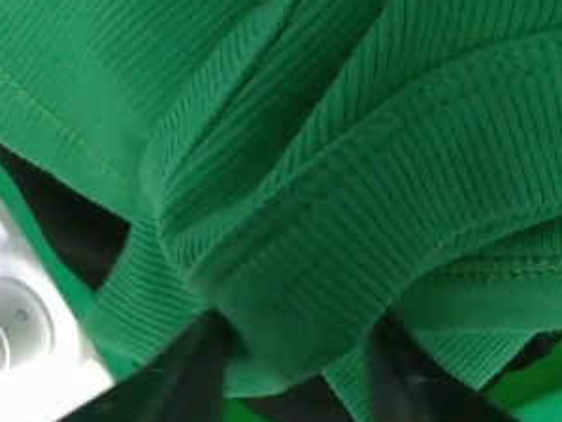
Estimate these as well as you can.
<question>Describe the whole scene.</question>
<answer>Green ribbed cloth with visible stitching fills most of the view, lying in loose folds. Two dark, blurry gripper fingers reach in from the bottom edge, by a fold of the cloth. Part of a white object with a round feature shows at the lower left, and there are dark patches beside and beneath the cloth.</answer>
<question>Distance of the spot at column 540, row 57 from the lens?</question>
<answer>3.5 inches</answer>
<question>Need to know the nearer one: the spot at column 19, row 402 or the spot at column 176, row 260.</question>
<answer>the spot at column 176, row 260</answer>
<question>Depth of the spot at column 383, row 85 from the viewer?</question>
<answer>3.8 inches</answer>
<question>Measure how much further back the point at column 59, row 219 is relative to the spot at column 34, row 161.</question>
<answer>1.5 inches</answer>
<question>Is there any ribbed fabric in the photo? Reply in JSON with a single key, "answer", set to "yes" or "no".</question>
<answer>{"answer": "yes"}</answer>
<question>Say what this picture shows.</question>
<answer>A close-up of folded green ribbed fabric with stitched seams, with dark blurry gripper fingers at the bottom edge.</answer>
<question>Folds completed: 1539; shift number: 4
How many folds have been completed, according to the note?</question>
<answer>1539 folds</answer>
